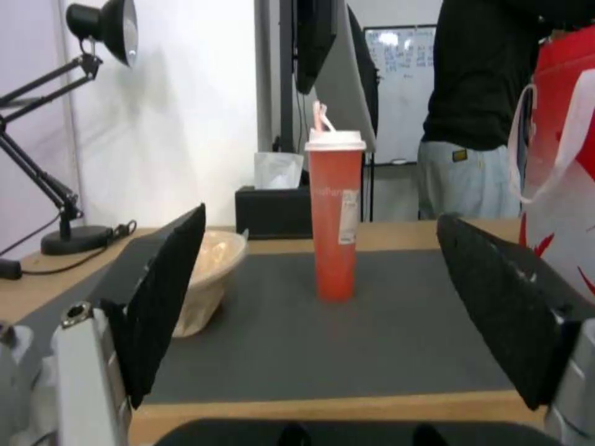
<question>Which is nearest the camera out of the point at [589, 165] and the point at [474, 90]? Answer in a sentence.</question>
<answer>The point at [589, 165] and the point at [474, 90] differ in depth, and the closer of them is the point at [589, 165].</answer>
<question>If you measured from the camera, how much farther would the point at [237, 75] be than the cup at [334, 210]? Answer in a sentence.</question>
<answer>The extra depth of the point at [237, 75] over the cup at [334, 210] is 45.3 cm.</answer>
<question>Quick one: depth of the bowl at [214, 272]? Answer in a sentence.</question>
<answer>In this image, the depth of the bowl at [214, 272] is roughly 35.4 cm.</answer>
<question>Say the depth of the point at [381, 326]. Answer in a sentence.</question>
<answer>In camera coordinates, the point at [381, 326] has a depth of 39.4 cm.</answer>
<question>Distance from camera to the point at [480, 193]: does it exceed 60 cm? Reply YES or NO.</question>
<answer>YES</answer>
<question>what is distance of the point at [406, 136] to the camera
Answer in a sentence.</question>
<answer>Seen from the camera, the point at [406, 136] lies at a depth of 281.4 cm.</answer>
